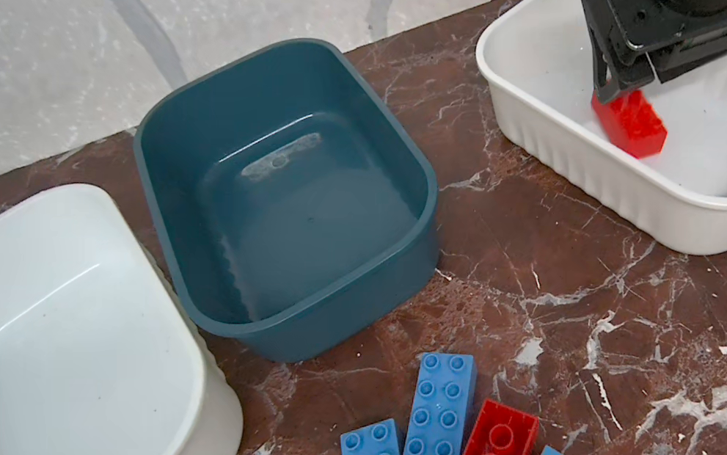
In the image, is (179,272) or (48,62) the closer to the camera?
(179,272)

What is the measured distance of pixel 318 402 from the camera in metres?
0.320

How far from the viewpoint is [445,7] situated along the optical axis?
1.842 feet

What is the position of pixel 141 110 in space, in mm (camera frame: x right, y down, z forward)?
(-212, -105, 597)

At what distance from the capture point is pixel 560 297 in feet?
1.004

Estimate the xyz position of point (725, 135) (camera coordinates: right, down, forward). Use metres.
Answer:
(0.277, -0.070, 0.336)

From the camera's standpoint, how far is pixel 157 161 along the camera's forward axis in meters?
0.425

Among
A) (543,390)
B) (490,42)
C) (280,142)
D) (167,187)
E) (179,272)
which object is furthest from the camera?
(280,142)

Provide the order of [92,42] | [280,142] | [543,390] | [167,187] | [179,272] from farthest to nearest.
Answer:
[92,42] → [280,142] → [167,187] → [179,272] → [543,390]

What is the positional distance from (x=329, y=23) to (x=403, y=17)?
0.077 meters

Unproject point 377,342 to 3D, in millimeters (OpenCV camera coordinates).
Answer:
(11, 72, 333)

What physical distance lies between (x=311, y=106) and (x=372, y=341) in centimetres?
22.8

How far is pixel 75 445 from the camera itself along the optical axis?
1.174 feet

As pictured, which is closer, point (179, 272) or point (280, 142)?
point (179, 272)

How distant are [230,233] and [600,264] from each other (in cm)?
28.7

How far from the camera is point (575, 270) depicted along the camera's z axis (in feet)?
1.031

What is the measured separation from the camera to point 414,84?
486 millimetres

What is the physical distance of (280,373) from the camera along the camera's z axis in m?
0.343

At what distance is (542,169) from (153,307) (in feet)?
1.005

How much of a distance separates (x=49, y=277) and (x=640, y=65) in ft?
1.435

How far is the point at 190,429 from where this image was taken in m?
0.263

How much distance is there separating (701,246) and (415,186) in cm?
19.4

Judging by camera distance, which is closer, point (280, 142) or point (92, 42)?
point (280, 142)
